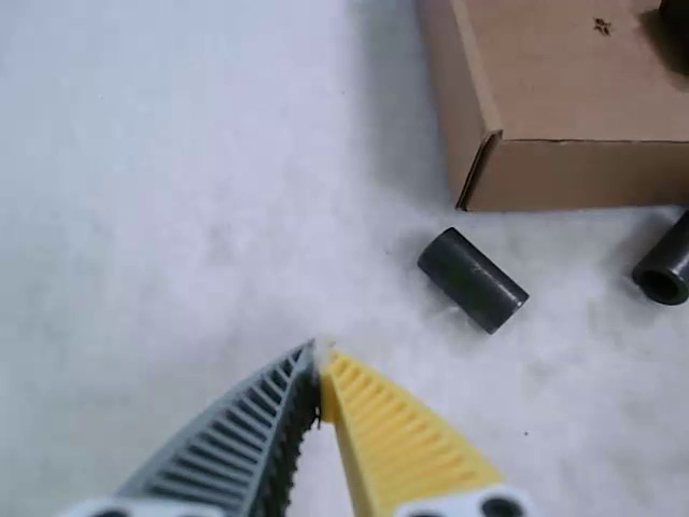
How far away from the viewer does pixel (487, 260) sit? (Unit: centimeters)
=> 16.8 cm
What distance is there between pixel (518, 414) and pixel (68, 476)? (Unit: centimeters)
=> 14.6 cm
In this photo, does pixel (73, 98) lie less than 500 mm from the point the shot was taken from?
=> Yes
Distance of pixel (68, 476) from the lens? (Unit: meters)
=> 0.155 m
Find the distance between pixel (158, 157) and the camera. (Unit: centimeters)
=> 20.7 cm
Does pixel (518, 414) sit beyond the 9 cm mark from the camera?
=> Yes
